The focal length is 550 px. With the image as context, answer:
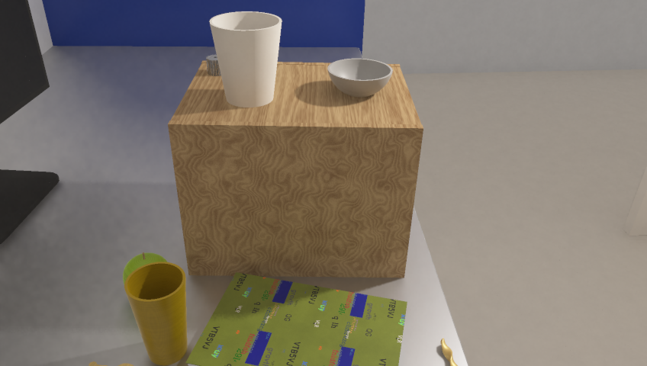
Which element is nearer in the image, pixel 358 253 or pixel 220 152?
pixel 220 152

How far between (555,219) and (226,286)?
2143 millimetres

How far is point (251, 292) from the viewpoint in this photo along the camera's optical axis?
28.83 inches

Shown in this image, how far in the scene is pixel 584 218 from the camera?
2551 mm

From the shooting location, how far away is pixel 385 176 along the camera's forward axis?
702mm

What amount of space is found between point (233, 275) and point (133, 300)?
0.213 meters

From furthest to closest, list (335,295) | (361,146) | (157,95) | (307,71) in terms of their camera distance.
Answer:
1. (157,95)
2. (307,71)
3. (335,295)
4. (361,146)

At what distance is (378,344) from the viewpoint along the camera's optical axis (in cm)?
66.0

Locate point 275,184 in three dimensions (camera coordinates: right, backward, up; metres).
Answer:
(-0.062, -0.707, -0.002)

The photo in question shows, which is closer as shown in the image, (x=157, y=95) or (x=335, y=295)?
(x=335, y=295)

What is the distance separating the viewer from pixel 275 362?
633 millimetres

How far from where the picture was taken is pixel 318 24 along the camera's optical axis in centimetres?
166.8

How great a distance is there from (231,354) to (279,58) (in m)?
1.120

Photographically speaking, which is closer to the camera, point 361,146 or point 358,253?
point 361,146

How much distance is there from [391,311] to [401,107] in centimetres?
26.6

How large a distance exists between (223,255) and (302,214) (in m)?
0.132

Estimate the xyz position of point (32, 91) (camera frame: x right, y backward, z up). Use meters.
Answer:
(-0.550, -1.032, 0.174)

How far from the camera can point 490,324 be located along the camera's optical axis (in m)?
1.964

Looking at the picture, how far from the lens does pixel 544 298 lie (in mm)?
2085

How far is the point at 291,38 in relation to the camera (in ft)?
5.530

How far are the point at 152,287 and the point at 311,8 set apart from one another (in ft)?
3.935

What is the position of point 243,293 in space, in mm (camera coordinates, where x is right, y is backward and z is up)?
(-106, -729, -148)

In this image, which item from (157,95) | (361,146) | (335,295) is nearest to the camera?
(361,146)
